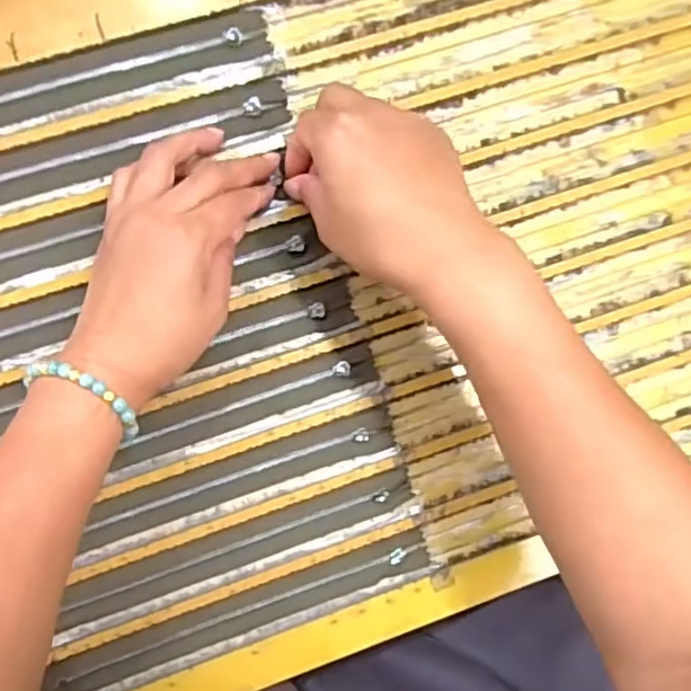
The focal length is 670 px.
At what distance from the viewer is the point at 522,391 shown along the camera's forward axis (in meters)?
0.312

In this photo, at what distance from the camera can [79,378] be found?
12.43 inches

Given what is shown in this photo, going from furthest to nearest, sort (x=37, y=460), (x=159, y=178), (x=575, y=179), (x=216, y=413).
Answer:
1. (x=575, y=179)
2. (x=216, y=413)
3. (x=159, y=178)
4. (x=37, y=460)

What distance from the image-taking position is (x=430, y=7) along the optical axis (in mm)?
445

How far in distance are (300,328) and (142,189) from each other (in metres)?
0.120

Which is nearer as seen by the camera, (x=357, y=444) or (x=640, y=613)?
(x=640, y=613)

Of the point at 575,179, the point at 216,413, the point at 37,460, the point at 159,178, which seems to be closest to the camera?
the point at 37,460

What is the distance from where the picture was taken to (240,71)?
41.6 cm

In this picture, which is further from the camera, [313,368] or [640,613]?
[313,368]

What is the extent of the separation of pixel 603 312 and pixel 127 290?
30.2 centimetres

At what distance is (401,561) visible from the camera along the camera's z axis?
0.420 m

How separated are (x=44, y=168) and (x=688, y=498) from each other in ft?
1.229

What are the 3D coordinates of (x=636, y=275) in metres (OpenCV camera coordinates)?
(0.188, -0.041, 0.467)

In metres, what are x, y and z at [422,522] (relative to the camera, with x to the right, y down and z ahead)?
(0.047, 0.115, 0.420)

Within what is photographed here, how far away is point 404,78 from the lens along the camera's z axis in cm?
44.2

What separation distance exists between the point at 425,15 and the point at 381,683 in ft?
1.366

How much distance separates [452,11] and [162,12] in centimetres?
17.5

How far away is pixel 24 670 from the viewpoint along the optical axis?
25.4 cm

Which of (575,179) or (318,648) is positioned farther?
(575,179)

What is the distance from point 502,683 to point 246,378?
0.817 ft

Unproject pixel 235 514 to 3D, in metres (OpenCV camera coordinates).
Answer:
(-0.069, 0.105, 0.395)

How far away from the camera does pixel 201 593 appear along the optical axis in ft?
1.273

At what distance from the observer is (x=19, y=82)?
38.7cm
